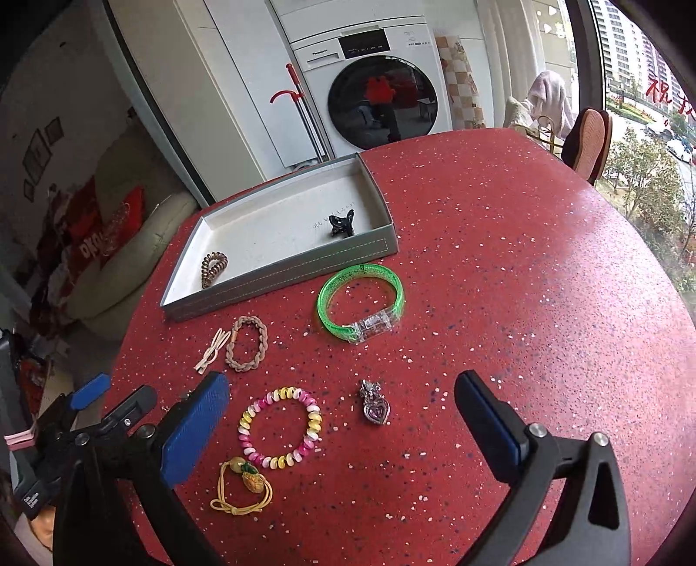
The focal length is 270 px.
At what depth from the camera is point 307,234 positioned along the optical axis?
1.030ft

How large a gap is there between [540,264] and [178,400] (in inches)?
14.92

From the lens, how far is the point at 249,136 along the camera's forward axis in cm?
86.9

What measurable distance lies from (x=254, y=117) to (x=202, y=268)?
99.5cm

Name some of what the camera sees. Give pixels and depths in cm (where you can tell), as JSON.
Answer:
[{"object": "beaded bracelet", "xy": [281, 427]}, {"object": "red table", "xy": [500, 244], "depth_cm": 22.2}]

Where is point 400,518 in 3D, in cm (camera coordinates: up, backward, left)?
(-13.5, -12.0, -3.7)

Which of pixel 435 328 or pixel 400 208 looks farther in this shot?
pixel 400 208

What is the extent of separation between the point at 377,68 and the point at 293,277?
3.598 ft

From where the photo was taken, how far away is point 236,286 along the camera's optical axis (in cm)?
26.2

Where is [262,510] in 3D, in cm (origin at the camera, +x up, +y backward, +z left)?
(-15.4, -14.2, 5.6)

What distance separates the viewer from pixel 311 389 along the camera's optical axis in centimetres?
19.6

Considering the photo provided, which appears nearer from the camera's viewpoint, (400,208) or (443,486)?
(443,486)

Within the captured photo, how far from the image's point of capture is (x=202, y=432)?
0.08 m

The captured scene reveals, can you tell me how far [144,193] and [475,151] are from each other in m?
1.53

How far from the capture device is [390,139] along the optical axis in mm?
1075

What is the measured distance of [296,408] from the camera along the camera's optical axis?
189 millimetres

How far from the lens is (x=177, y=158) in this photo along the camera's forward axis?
84.8 cm

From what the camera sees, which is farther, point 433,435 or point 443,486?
point 433,435
